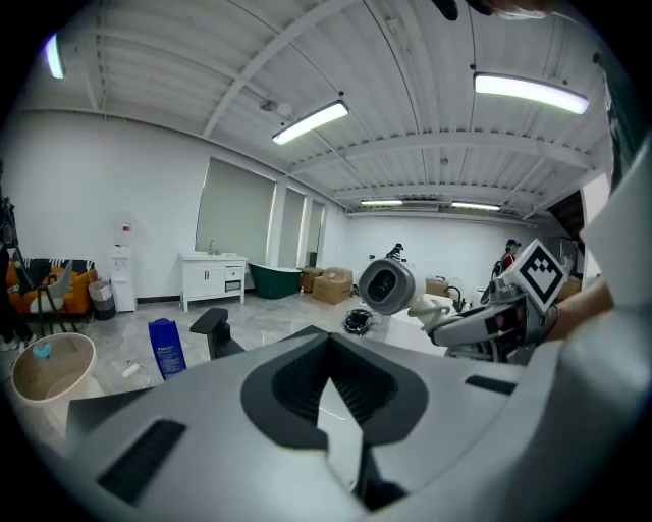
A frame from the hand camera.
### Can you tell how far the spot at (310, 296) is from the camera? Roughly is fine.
approximately 339 centimetres

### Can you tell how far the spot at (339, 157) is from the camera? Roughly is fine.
approximately 227 centimetres

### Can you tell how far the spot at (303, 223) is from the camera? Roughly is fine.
approximately 414 centimetres

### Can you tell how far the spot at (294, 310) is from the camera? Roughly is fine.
approximately 252 centimetres

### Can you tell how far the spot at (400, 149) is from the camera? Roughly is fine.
approximately 179 centimetres

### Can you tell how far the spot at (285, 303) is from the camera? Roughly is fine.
approximately 278 centimetres

